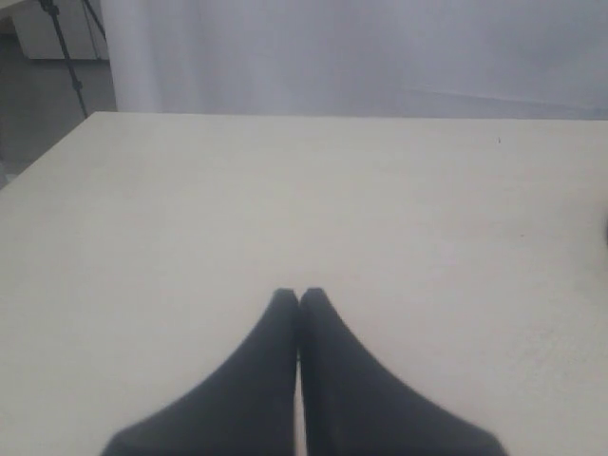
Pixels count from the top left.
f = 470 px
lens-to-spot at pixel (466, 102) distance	0.933 m
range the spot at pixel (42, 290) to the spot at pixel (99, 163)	0.214 m
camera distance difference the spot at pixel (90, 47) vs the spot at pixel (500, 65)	2.200 m
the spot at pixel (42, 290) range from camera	0.384 m
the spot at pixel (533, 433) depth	0.270 m
